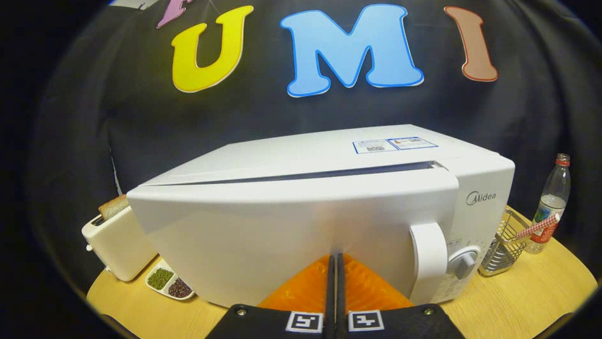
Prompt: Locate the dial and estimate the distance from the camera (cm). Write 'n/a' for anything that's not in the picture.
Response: (463, 263), 13.0 centimeters

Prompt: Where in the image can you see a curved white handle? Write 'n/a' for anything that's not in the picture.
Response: (427, 258)

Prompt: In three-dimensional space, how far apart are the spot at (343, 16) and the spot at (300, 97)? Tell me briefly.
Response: The distance from the spot at (343, 16) to the spot at (300, 97) is 29.2 centimeters.

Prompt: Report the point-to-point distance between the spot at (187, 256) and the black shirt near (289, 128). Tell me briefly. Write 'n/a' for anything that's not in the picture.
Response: n/a

